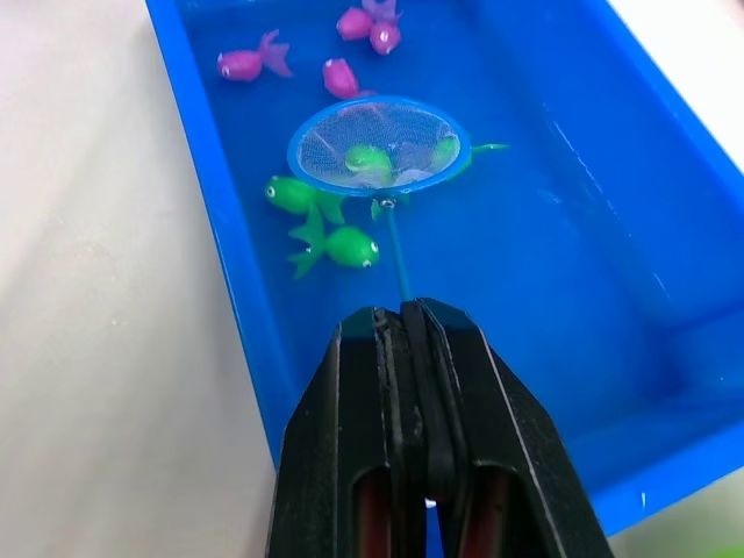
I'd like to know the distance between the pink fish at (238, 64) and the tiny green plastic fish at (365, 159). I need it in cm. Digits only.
9
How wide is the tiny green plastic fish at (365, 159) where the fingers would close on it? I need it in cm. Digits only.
2
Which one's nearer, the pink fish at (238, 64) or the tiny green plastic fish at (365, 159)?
tiny green plastic fish
